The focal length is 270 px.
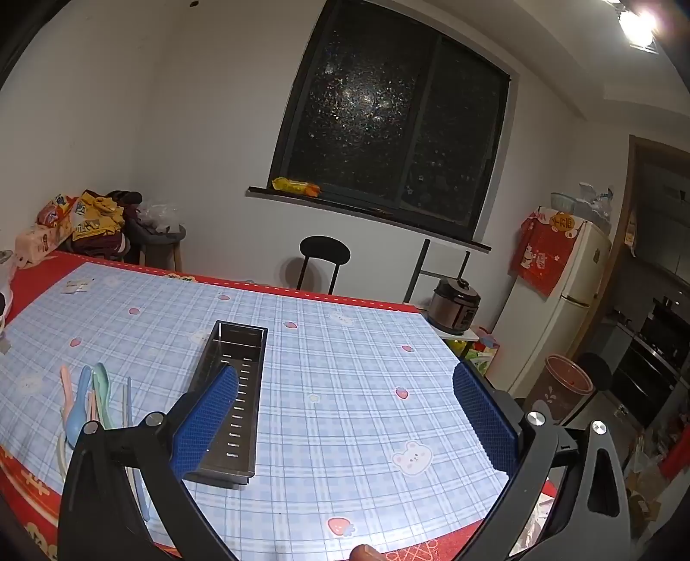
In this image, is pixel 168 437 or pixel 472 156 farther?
pixel 472 156

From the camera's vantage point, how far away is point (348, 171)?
140.7 centimetres

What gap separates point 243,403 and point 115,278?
0.514 m

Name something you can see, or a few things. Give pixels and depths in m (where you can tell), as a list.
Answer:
- fridge (555, 294): 1.261 m
- brown bin (562, 388)
- rice cooker (456, 308): 1.317 m

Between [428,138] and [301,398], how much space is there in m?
1.613

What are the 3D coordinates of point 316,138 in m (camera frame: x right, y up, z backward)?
(-0.148, 0.812, -1.288)

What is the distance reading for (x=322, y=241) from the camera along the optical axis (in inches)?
48.70

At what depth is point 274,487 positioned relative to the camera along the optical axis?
23.1cm

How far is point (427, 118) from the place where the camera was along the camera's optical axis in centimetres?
134.0

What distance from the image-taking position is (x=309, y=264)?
1418 mm

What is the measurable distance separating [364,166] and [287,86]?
63.9 cm

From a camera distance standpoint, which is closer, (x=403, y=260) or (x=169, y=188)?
(x=169, y=188)

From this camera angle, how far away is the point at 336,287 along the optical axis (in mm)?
1550

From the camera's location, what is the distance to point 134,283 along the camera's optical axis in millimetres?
516

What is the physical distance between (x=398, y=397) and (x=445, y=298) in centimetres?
103.4

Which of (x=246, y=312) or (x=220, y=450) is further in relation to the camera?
(x=246, y=312)

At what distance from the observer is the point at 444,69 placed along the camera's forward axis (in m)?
1.204

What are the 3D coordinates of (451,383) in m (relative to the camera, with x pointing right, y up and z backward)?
(0.223, -0.199, -0.490)
